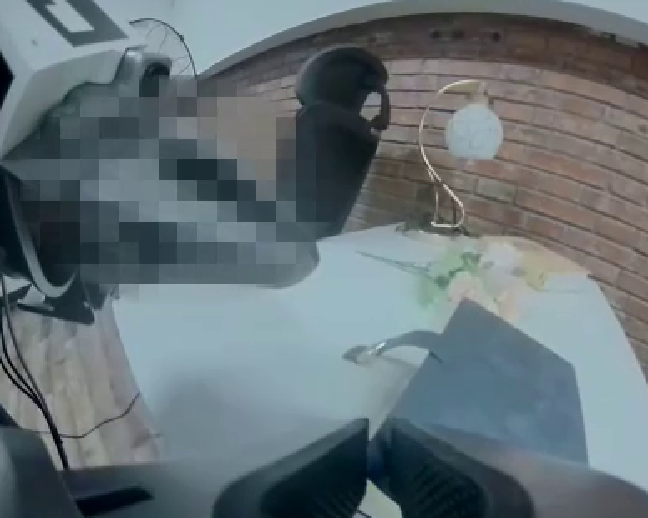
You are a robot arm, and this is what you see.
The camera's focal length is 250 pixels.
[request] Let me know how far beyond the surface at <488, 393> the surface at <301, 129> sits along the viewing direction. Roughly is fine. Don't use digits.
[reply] twenty-nine centimetres
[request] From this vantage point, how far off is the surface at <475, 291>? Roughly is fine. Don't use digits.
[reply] twenty-three centimetres
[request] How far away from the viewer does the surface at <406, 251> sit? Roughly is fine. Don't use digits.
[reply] forty-nine centimetres
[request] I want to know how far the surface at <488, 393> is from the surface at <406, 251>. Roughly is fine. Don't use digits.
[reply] thirty-nine centimetres
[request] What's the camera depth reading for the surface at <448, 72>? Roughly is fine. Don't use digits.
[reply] sixty-three centimetres
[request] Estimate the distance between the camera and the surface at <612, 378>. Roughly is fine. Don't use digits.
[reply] fifteen centimetres
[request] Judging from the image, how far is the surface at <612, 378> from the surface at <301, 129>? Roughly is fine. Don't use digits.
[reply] fifty-seven centimetres
